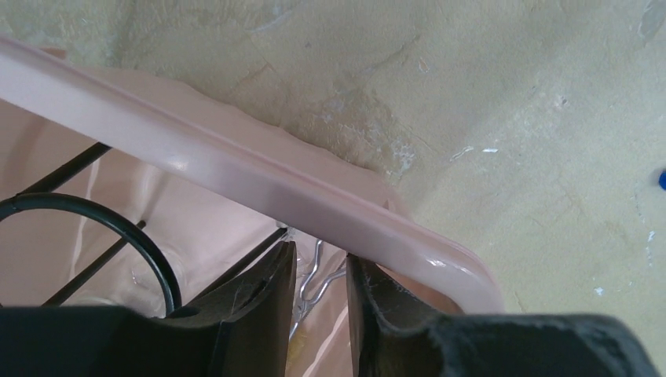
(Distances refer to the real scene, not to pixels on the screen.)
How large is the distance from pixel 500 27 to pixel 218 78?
0.581 ft

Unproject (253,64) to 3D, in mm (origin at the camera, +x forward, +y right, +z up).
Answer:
(213, -54, 81)

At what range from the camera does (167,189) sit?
24.5 cm

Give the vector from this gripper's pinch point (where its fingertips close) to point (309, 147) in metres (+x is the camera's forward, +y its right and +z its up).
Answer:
(0.073, -0.011, 0.054)

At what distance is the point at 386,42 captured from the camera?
0.675 feet

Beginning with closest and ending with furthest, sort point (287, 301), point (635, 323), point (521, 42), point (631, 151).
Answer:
point (287, 301)
point (521, 42)
point (631, 151)
point (635, 323)

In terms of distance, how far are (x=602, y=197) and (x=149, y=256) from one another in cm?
28.0

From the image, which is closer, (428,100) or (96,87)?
(96,87)

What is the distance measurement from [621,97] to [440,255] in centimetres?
20.7

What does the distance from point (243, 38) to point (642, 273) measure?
0.335 meters

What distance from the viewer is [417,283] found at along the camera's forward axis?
0.327 ft

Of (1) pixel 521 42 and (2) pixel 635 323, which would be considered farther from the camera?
(2) pixel 635 323

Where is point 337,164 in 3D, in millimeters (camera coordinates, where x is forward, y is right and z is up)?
(214, -1, 17)

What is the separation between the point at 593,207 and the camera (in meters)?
0.239

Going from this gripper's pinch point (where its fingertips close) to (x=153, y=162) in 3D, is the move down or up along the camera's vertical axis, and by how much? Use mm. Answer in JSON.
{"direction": "up", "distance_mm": 32}

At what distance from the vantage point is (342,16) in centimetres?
20.2

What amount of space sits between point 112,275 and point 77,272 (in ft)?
0.078

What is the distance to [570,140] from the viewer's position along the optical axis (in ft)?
0.729

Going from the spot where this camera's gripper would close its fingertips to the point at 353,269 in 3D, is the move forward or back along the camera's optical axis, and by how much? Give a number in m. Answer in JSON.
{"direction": "back", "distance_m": 0.042}

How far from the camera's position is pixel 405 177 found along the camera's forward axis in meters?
0.236

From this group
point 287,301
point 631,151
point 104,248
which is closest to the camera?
point 287,301

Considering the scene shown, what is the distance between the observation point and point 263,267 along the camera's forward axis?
0.106 meters

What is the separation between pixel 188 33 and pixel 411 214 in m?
0.189

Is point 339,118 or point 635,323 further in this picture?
point 635,323

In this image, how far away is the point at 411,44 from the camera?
206mm

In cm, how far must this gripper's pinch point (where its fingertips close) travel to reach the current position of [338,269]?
11.5

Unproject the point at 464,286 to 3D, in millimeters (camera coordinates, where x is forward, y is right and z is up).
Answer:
(94, 36, -27)
